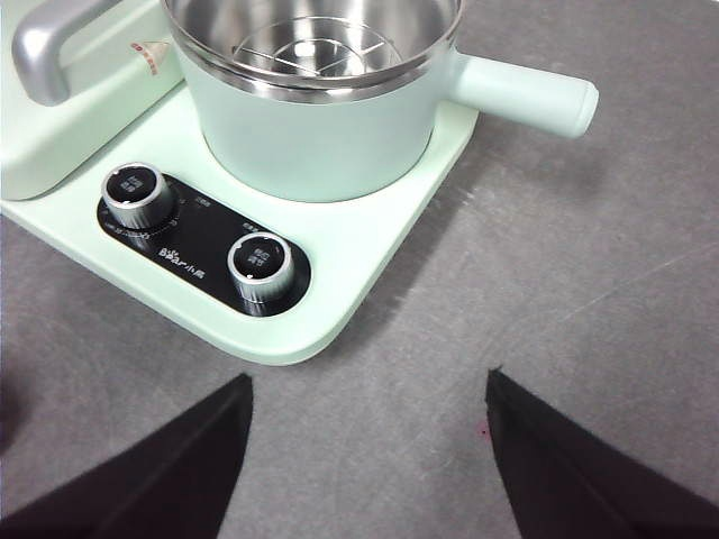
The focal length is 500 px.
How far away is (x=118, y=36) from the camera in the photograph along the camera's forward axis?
0.31m

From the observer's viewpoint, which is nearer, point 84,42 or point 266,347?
point 266,347

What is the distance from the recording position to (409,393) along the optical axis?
31.1 cm

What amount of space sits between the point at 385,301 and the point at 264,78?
166 mm

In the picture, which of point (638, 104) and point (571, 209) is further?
point (638, 104)

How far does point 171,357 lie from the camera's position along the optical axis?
12.30 inches

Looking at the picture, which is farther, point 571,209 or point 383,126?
point 571,209

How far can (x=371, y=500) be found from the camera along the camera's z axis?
0.28 m

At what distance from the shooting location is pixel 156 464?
81mm

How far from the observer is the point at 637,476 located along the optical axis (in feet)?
0.25

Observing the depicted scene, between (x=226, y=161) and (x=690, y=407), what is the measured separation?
325mm

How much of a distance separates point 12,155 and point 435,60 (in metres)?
0.23

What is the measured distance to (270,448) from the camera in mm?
290

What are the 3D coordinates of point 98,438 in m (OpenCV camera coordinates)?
(-0.152, 0.096, 0.286)

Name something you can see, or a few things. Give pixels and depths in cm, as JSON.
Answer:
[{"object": "control dials", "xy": [261, 262], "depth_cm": 26.3}]

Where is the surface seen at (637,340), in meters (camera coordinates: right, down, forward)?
(0.179, 0.049, 0.339)

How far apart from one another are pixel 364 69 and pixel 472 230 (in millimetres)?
137

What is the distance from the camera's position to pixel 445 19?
284mm
